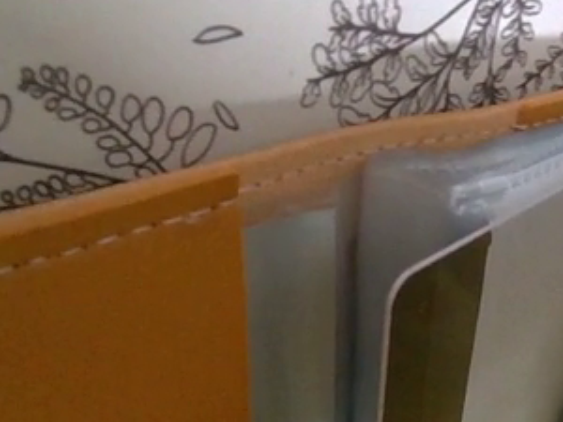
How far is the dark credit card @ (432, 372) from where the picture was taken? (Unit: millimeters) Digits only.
86
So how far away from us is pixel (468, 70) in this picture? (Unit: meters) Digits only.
0.093
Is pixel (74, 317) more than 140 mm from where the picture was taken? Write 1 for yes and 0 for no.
0
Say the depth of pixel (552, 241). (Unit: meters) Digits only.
0.091
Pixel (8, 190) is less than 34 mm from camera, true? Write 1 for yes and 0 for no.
0
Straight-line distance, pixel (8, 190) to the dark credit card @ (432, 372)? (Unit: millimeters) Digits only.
51
